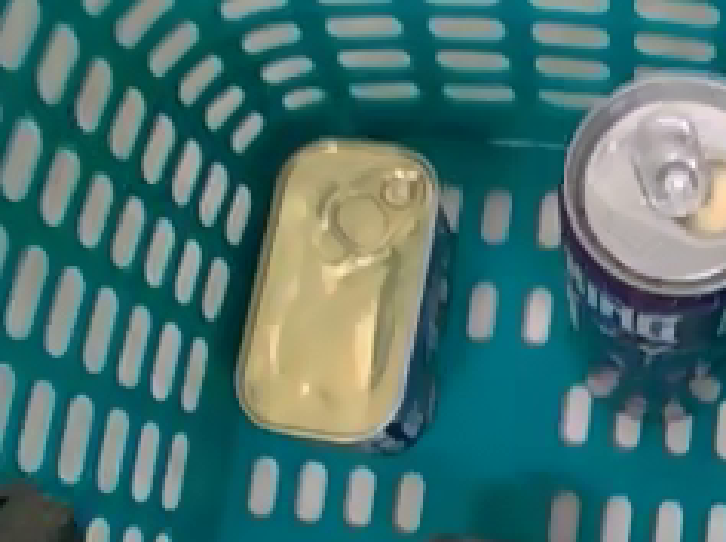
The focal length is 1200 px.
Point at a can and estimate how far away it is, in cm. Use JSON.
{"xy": [347, 304], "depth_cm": 39.0}
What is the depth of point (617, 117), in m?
0.282
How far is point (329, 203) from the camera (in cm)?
39.8
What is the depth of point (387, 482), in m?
0.427
